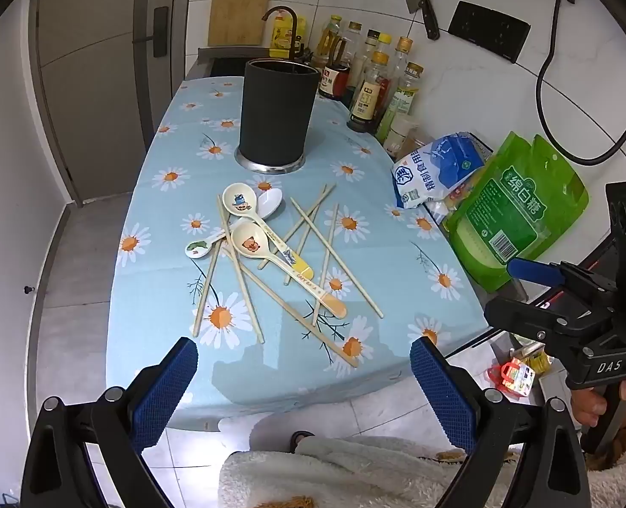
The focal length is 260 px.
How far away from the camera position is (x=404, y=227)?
384 mm

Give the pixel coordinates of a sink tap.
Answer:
(293, 35)

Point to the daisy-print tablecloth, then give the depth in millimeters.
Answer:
(390,280), 316 millimeters

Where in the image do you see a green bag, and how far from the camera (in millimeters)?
(514,212), 285 millimeters

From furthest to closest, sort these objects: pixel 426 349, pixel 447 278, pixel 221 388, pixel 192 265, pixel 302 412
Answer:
1. pixel 302 412
2. pixel 447 278
3. pixel 192 265
4. pixel 221 388
5. pixel 426 349

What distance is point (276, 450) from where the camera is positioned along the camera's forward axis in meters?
0.836

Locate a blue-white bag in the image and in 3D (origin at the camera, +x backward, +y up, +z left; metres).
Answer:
(438, 169), at (-0.395, 0.145, -0.212)

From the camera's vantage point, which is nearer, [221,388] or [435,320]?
[221,388]

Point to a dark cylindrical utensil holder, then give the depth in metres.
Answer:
(278, 114), 0.324 metres

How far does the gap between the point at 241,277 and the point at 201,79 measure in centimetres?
75.9

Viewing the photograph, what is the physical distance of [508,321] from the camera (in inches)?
4.48

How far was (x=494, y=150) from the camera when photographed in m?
0.334

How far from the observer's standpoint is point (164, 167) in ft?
1.192

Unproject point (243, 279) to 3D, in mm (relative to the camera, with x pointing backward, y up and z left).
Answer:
(-275, -27, 74)

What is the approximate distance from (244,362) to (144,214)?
0.780 feet

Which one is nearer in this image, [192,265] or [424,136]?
[192,265]

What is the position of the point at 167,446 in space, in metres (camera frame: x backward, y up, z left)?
(-0.735, -0.780, 0.594)

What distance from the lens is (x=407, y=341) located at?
0.269 meters

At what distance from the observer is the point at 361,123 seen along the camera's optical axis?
542 millimetres

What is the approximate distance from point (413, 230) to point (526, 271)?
0.216m

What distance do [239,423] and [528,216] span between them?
1.129m

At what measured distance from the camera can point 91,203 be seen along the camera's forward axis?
1.334m
